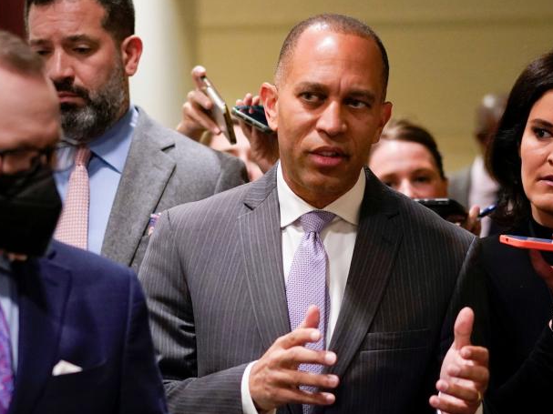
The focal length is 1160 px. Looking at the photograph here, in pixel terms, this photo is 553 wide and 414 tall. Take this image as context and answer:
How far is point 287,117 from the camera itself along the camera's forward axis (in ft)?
7.70

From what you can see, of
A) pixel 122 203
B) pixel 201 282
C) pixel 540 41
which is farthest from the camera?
pixel 540 41

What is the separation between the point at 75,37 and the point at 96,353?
4.36 feet

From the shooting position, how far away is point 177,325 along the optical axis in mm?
2314

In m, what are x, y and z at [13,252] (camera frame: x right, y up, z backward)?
(-0.39, -0.07, -1.71)

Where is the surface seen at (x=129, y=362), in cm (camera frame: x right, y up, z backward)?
(-23, -25, -182)

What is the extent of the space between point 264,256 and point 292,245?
78mm

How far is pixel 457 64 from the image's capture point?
25.8 feet

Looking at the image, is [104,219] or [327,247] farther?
[104,219]

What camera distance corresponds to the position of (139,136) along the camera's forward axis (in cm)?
300

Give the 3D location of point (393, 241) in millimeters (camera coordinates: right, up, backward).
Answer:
(232, -69, -2318)

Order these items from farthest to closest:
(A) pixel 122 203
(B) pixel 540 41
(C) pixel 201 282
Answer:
1. (B) pixel 540 41
2. (A) pixel 122 203
3. (C) pixel 201 282

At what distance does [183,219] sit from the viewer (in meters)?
2.41

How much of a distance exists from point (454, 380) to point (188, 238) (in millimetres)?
640

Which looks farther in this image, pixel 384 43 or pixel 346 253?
pixel 384 43

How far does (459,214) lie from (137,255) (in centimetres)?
88

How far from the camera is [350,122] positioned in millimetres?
2306

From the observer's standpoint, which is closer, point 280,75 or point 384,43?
point 280,75

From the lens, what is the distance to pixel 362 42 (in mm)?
2348

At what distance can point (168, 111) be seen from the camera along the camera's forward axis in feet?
20.7

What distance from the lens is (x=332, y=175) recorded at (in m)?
2.30

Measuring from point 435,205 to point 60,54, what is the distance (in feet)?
3.40

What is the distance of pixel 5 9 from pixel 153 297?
87.8 inches
